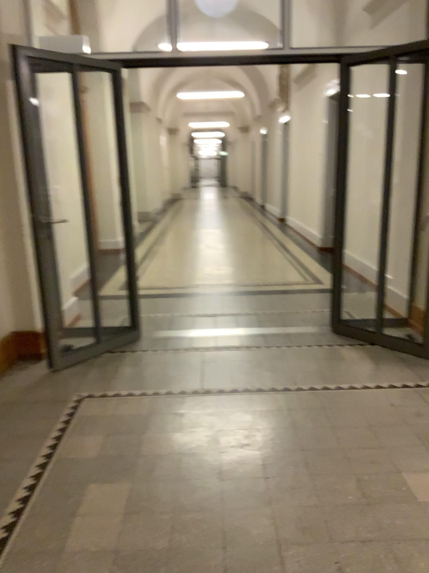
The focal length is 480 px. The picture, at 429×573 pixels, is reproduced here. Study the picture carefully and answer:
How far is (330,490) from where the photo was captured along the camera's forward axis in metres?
2.04

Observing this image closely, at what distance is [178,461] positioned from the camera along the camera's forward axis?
2.28 meters

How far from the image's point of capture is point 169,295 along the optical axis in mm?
4953

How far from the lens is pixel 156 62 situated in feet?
11.7

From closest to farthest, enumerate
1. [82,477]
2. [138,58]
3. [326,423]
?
[82,477], [326,423], [138,58]

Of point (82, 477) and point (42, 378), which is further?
point (42, 378)

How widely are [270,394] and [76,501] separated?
1.30m

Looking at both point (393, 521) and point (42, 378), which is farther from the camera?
point (42, 378)

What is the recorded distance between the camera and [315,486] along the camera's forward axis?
207 cm

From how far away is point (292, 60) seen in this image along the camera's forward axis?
3617 mm

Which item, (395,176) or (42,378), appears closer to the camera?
(42,378)

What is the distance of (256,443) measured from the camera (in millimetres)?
2410

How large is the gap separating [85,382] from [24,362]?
0.61 metres

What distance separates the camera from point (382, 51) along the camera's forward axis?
316 centimetres

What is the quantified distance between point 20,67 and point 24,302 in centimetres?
168

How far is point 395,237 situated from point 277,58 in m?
1.85

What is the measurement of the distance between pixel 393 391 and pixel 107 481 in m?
1.74

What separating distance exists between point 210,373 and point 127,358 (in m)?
0.68

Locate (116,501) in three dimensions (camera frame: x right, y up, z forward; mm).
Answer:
(-411, -931, 2020)

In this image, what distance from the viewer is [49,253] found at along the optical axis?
317 centimetres

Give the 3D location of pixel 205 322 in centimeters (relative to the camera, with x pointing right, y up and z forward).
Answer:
(-7, -37, 419)

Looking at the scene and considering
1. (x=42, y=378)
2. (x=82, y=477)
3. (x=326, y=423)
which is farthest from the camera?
(x=42, y=378)

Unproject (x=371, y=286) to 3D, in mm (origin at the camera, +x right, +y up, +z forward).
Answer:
(1633, -65, 4969)
